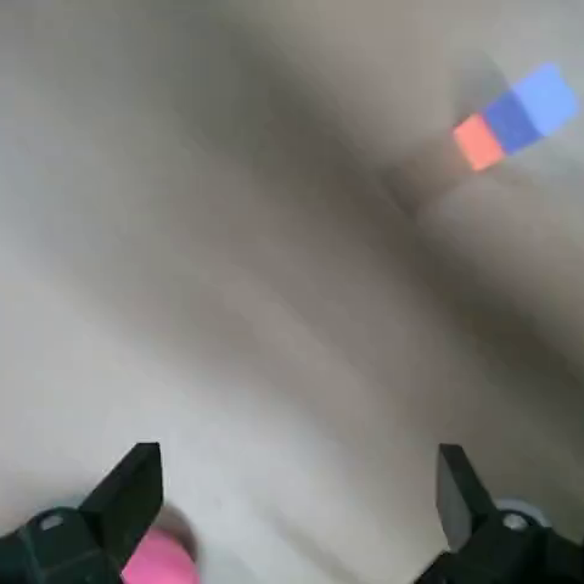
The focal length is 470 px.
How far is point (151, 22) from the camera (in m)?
0.502
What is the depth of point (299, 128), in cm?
54.0
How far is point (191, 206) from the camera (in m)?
0.506
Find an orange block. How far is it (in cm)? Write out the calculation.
Position in the image: (476, 140)
Endpoints: (464, 122), (491, 164)
Size in the image = √((491 - 464)² + (164 - 122)²) = 50 px
True size ≈ 6.0 cm
Depth = focal length · true size / size in the image = 470 · 6.0 / 50 = 56.4 cm
